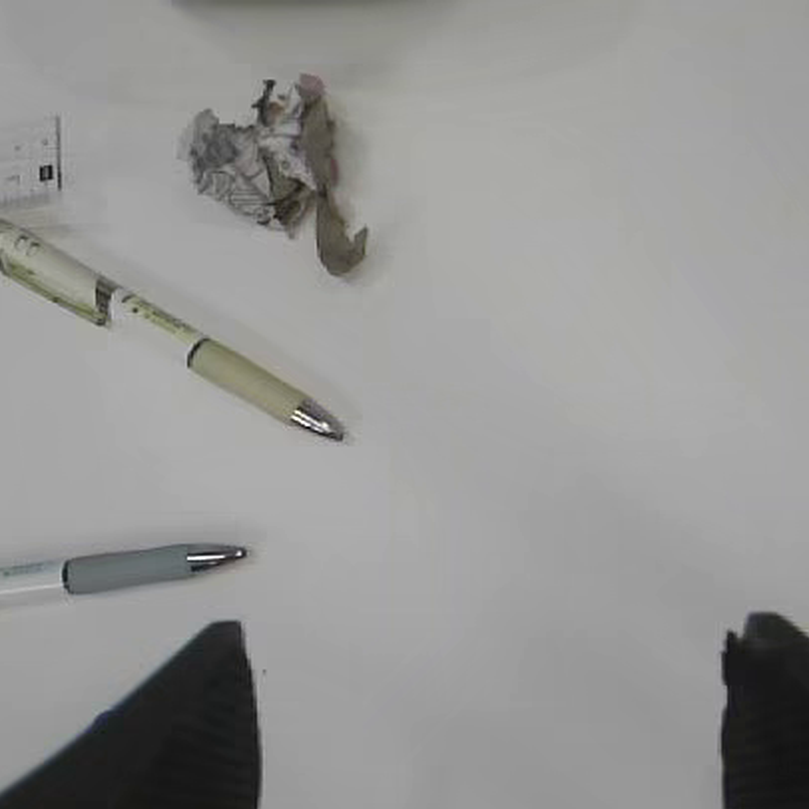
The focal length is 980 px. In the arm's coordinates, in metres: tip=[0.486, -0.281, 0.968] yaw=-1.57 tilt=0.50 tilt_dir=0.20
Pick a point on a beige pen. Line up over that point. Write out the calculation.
Beige pen: at (26, 260)
Going straight down, the gripper lands at: (537, 561)
Error right in the image ~ -0.166 m
Error up in the image ~ 0.099 m
Image right, in the arm's axes = (cos(yaw), sin(yaw)) = (cos(-1.57), sin(-1.57)) = (0.001, -1.000)
Image up, in the arm's axes = (-sin(yaw), cos(yaw)) = (1.000, 0.001)
Move = error right * image right + error up * image up = -0.166 * (0.001, -1.000) + 0.099 * (1.000, 0.001) = (0.099, 0.166) m
New position = tip + move = (0.486, -0.281) + (0.099, 0.166) = (0.585, -0.115) m
Length of the move = sqrt(0.099**2 + 0.166**2) = 0.193 m
Lined up to begin with (within 0.02 m)? 0.193 >= 0.02, so no
